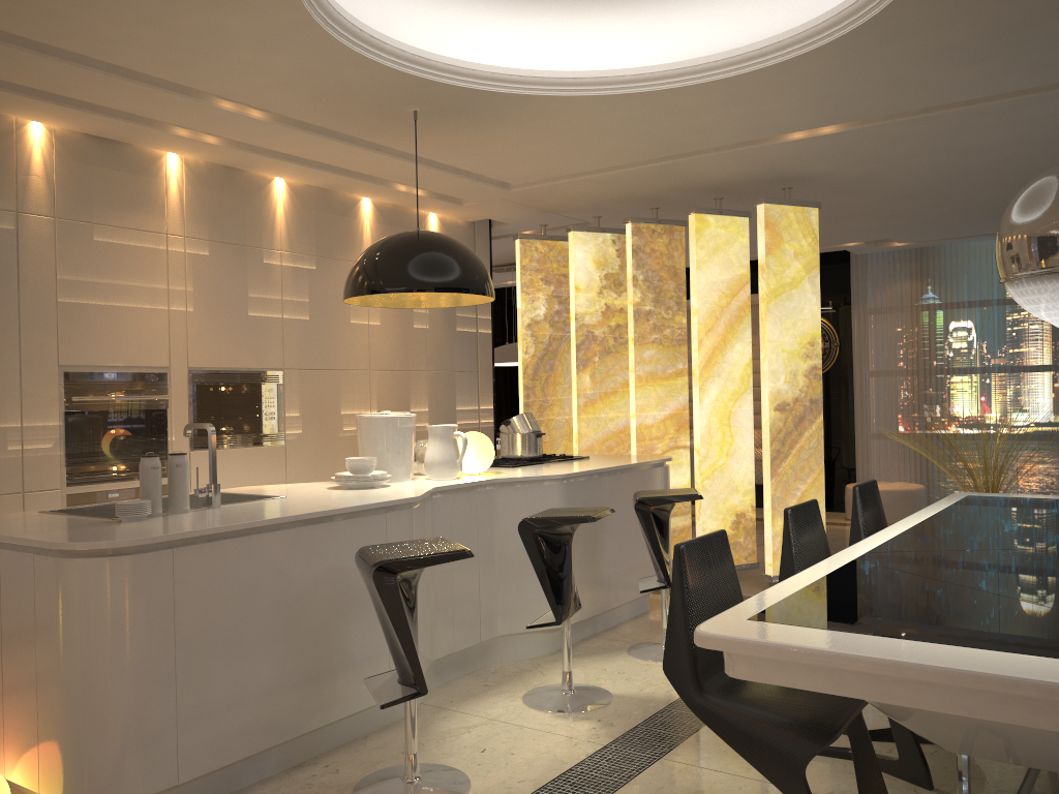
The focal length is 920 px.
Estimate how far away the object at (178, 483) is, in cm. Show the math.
Endpoints: (177, 452), (179, 513)
True size ≈ 21.5 cm
Size in the image = √((179 − 177)² + (513 − 452)²) = 61 px
Distance = focal length × true size ÷ size in the image = 920 × 21.5 ÷ 61 = 324.3 cm
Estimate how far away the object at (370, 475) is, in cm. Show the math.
Endpoints: (332, 476), (389, 475)
True size ≈ 25.0 cm
Size in the image = √((389 − 332)² + (476 − 475)²) = 57 px
Distance = focal length × true size ÷ size in the image = 920 × 25.0 ÷ 57 = 403.5 cm
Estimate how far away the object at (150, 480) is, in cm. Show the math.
Endpoints: (151, 452), (151, 515)
True size ≈ 21.4 cm
Size in the image = 515 − 452 = 63 px
Distance = focal length × true size ÷ size in the image = 920 × 21.4 ÷ 63 = 312.5 cm
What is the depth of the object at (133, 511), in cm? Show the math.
Endpoints: (114, 512), (151, 508)
True size ≈ 12.3 cm
Size in the image = √((151 − 114)² + (512 − 508)²) = 37 px
Distance = focal length × true size ÷ size in the image = 920 × 12.3 ÷ 37 = 305.8 cm
